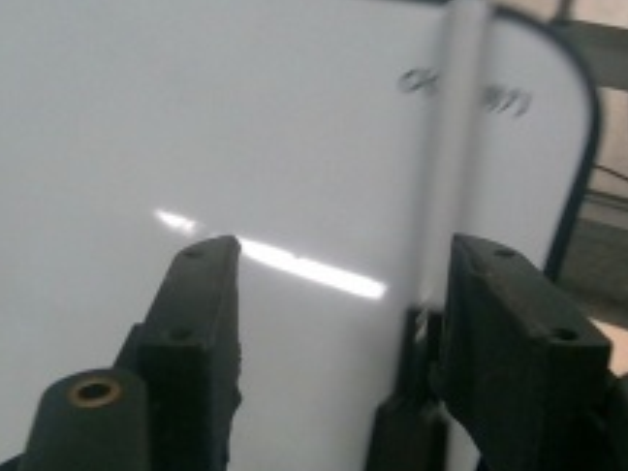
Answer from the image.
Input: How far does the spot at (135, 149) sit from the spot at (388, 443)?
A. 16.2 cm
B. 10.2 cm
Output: B.
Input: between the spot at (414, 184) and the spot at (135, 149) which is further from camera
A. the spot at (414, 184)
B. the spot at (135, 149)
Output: B.
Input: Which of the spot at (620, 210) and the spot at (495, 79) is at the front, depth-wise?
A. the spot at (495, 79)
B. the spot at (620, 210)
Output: A.
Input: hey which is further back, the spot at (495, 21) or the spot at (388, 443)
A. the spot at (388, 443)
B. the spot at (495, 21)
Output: B.
